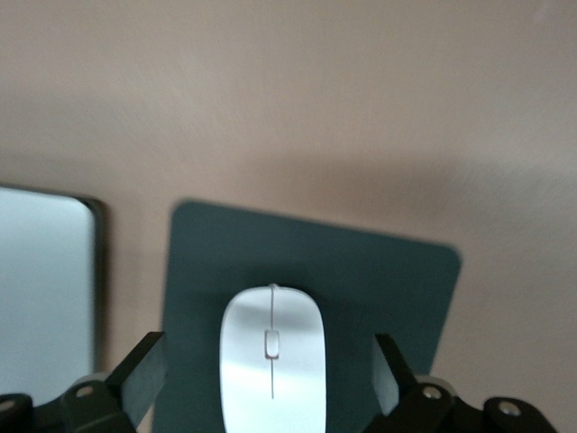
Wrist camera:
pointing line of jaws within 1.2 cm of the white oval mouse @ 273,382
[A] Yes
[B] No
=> B
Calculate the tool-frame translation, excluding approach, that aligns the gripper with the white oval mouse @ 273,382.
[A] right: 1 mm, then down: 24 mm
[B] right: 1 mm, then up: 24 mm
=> A
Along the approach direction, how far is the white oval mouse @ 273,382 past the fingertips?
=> 15 mm
